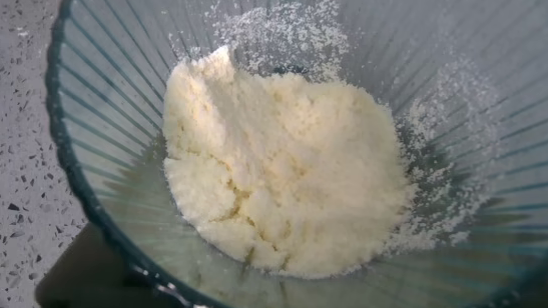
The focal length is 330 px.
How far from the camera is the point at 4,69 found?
0.539 feet

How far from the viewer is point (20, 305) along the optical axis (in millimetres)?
132

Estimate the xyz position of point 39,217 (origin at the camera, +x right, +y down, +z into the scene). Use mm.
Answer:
(-106, 29, 143)

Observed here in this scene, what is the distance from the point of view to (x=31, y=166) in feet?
0.491

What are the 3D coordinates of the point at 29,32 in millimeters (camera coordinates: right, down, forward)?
(-134, -67, 171)

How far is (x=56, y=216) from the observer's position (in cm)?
14.3

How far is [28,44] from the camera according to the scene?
0.169 meters

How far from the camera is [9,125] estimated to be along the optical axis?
0.510 ft

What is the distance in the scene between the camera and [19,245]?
5.47 inches

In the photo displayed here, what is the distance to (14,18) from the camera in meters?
0.174

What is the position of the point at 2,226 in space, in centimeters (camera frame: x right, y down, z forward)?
(-12.2, 3.3, 14.1)

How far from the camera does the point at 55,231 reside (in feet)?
0.464
